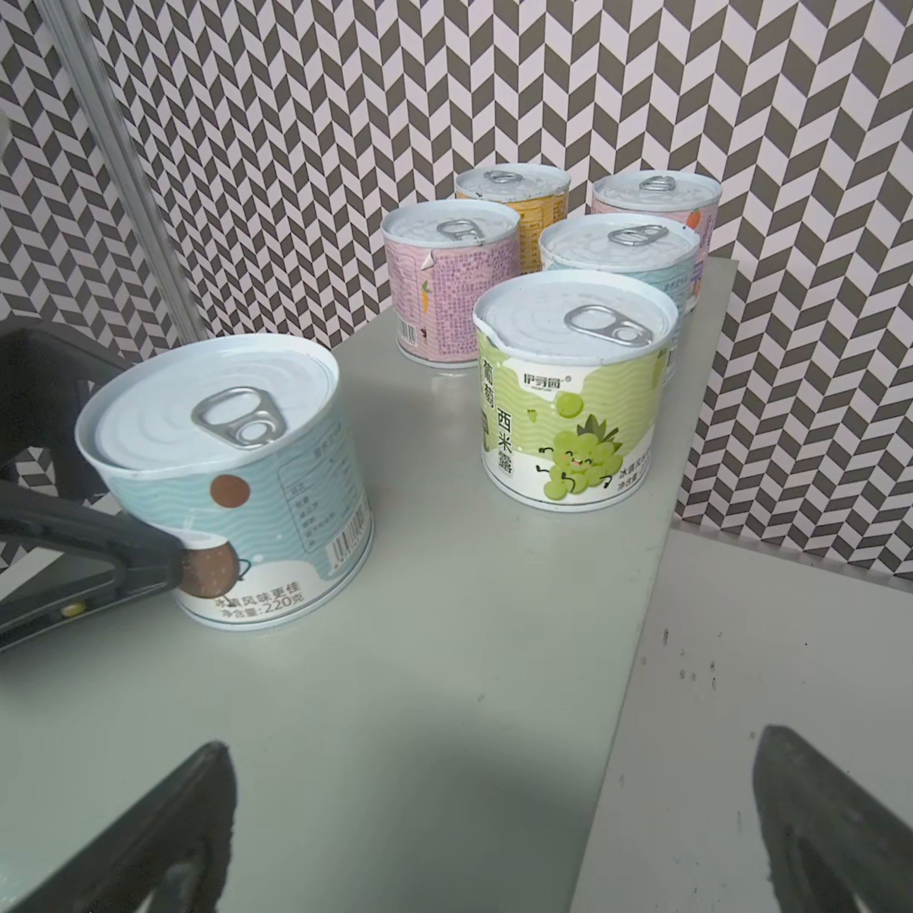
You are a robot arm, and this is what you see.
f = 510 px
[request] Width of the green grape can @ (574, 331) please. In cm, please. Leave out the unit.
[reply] 6.6
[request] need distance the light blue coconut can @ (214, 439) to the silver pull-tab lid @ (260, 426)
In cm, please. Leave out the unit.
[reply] 1.3
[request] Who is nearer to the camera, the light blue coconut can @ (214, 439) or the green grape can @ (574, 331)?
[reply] light blue coconut can
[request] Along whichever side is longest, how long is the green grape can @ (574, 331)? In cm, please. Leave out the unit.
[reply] 9.6
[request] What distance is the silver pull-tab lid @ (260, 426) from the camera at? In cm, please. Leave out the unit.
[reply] 15.4
